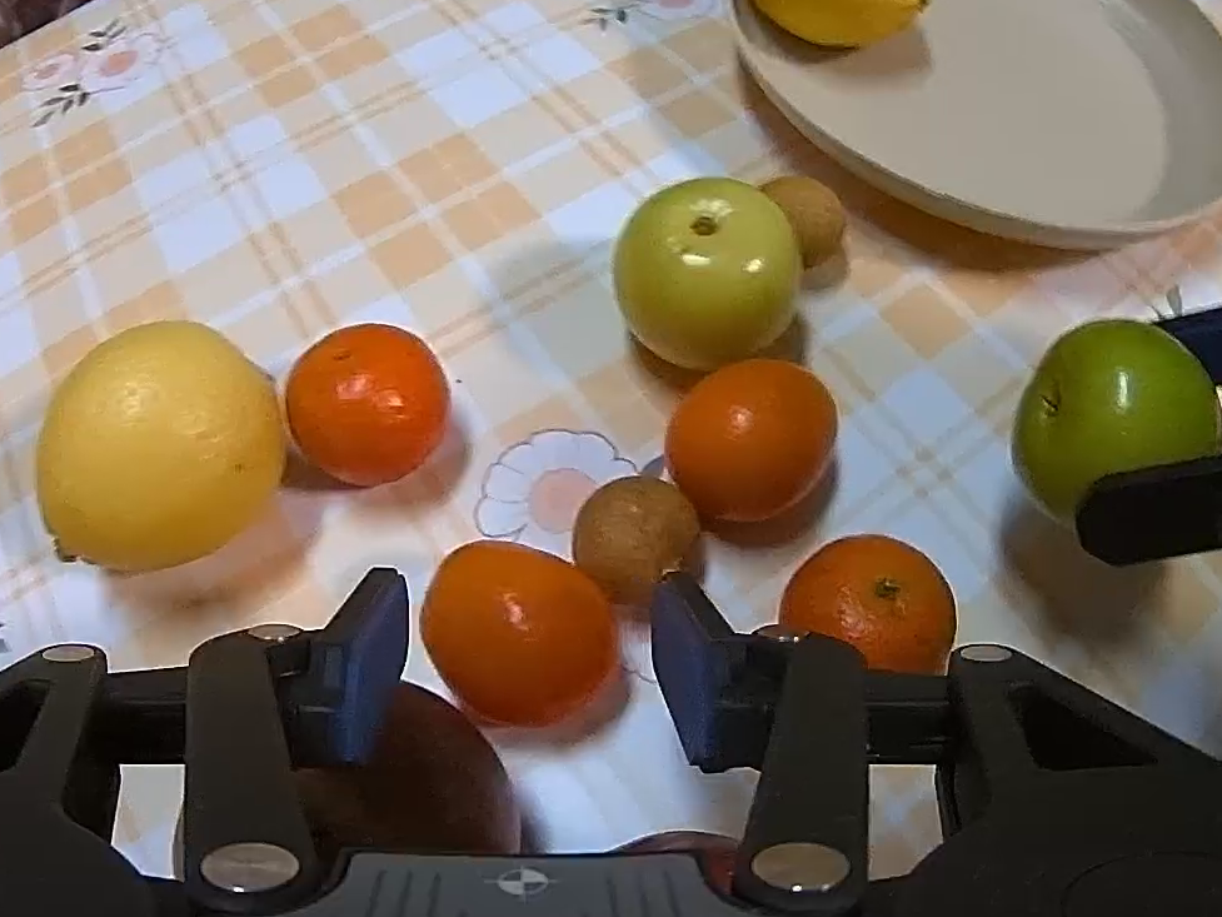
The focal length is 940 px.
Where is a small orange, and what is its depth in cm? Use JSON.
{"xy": [748, 447], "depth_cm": 19.4}
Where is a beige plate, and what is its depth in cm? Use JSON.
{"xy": [1061, 101], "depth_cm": 28.0}
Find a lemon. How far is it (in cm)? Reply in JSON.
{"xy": [158, 447], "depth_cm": 19.2}
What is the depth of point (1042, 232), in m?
0.226
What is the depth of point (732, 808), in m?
0.179
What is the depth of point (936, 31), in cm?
30.3
